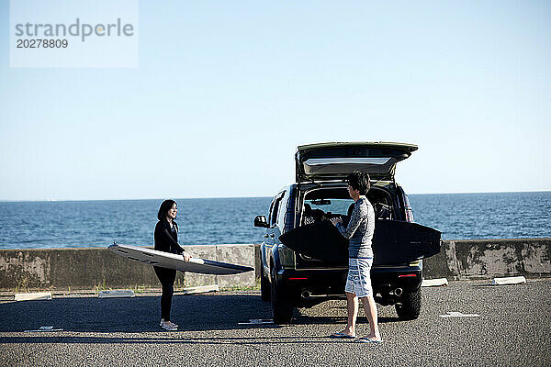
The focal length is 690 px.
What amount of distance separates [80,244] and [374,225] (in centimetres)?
5319

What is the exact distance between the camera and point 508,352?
690 centimetres

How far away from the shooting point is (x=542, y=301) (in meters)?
10.4

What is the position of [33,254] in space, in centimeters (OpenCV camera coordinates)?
(-466, 137, 1338)

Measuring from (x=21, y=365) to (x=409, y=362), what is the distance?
3.75 m

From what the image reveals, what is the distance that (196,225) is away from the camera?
79.8m

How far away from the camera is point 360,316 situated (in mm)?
9961

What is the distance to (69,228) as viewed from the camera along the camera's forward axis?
254 feet

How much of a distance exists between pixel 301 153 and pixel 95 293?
6224 millimetres

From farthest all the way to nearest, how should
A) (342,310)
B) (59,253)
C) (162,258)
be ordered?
(59,253), (342,310), (162,258)

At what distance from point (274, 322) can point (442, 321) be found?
218cm

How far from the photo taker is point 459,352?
6973 mm

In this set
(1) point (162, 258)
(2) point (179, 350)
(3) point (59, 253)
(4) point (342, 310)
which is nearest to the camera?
(2) point (179, 350)

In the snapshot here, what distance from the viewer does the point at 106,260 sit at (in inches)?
528

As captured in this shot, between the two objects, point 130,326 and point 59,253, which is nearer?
point 130,326

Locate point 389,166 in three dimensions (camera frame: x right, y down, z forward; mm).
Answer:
(1541, -229, 9352)

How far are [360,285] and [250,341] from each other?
4.61 feet

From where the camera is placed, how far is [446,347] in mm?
7277

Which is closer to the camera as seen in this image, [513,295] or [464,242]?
[513,295]

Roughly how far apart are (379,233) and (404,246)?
370 mm

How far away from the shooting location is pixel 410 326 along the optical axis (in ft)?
28.7

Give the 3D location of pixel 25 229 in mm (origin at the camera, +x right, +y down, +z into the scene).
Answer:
(-26845, 4975, 74438)

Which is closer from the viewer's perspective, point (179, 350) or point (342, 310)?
point (179, 350)
